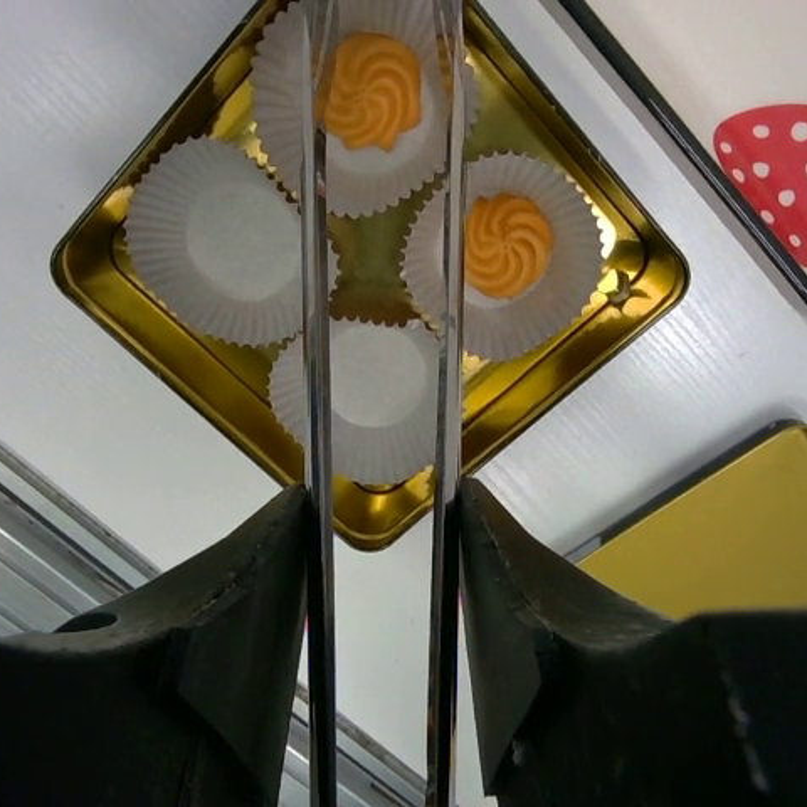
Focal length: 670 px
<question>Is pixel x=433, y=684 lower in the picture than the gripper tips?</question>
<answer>Yes.</answer>
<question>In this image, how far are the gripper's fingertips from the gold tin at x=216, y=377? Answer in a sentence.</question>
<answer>Distance from the claw tips to the gold tin at x=216, y=377 is estimated at 15.8 centimeters.</answer>
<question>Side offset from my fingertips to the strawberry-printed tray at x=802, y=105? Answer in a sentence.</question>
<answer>The sideways correction needed to align the end effector with the strawberry-printed tray at x=802, y=105 is 16.0 centimeters right.</answer>
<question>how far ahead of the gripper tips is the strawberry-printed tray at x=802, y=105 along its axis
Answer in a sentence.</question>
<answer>Counting only the direction the gripper points, the strawberry-printed tray at x=802, y=105 is ahead of the jaw tips by 17.4 centimeters.</answer>
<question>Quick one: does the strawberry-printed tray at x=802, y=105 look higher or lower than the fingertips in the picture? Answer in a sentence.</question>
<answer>In the picture, the strawberry-printed tray at x=802, y=105 appears higher than the fingertips.</answer>
